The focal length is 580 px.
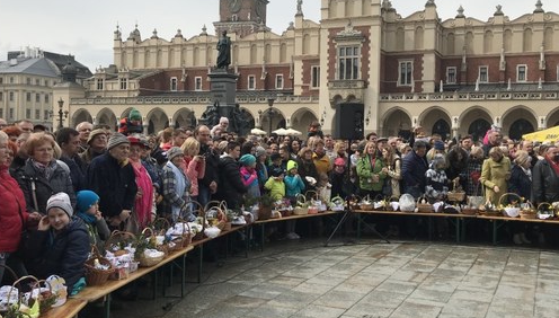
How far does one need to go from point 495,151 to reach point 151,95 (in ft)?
181

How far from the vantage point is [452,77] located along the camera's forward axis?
50088mm

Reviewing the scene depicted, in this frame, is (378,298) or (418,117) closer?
(378,298)

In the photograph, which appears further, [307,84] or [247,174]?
[307,84]

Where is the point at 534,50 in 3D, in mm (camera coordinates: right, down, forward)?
(21443, -9141, 47814)

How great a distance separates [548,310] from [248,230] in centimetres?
467

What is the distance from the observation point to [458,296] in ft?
22.6

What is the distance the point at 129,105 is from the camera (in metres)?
57.4

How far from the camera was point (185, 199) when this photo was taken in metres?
7.90

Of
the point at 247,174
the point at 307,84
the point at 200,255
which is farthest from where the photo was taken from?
the point at 307,84

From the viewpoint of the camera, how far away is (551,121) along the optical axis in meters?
40.4

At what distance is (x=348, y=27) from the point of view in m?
46.5

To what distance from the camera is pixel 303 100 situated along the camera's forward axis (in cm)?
4896

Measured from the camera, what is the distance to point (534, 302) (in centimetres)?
664

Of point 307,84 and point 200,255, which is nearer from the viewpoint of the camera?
point 200,255

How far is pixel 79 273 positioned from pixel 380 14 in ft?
145

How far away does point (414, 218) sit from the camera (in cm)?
1130

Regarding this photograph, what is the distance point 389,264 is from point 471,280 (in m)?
1.34

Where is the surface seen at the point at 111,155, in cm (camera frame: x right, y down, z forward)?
(-182, -4, 629)

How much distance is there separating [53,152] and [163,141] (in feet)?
13.8

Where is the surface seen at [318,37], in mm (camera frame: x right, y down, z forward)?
(3663, -11388, 54221)

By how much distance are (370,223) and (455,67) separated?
41.5 meters

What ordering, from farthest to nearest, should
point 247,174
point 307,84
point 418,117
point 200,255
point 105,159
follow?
point 307,84, point 418,117, point 247,174, point 200,255, point 105,159
